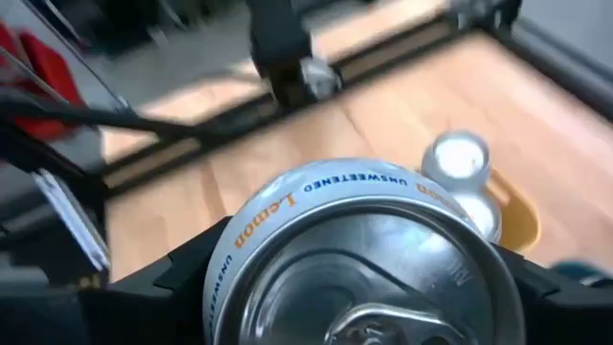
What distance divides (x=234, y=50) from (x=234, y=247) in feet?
6.571

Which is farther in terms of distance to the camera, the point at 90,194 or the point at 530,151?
the point at 90,194

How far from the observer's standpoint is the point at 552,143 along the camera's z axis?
43.7cm

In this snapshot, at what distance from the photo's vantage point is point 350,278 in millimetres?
65

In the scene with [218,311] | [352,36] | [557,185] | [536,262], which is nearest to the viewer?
[218,311]

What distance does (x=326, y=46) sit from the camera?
0.639 m

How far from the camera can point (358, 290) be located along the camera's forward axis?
0.211 feet

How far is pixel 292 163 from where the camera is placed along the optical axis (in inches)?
19.83

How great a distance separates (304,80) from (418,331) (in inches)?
18.38

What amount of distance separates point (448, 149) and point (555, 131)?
0.812ft

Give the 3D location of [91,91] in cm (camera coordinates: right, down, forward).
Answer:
(-127.5, -49.0, 181.8)

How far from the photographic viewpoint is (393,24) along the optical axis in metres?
0.637

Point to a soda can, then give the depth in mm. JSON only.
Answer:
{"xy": [364, 268], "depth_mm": 65}

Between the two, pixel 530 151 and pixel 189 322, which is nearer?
pixel 189 322

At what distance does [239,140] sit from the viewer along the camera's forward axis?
1.810ft

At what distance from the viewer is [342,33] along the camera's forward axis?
65.5cm

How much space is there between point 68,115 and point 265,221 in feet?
1.582

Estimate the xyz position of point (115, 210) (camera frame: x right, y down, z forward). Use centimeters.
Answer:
(-32.3, 6.0, 51.9)
